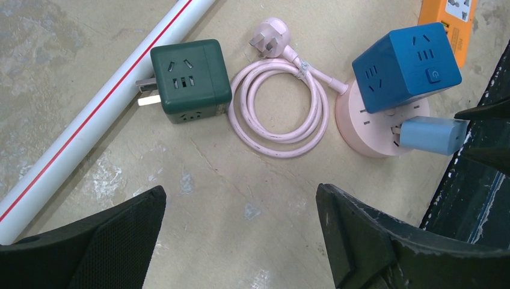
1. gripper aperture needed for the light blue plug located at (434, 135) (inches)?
1.2
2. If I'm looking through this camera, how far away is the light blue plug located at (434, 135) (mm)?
228
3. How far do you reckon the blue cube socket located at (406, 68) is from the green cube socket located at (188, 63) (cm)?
18.0
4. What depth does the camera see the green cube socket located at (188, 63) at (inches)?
8.1
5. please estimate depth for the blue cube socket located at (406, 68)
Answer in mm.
214
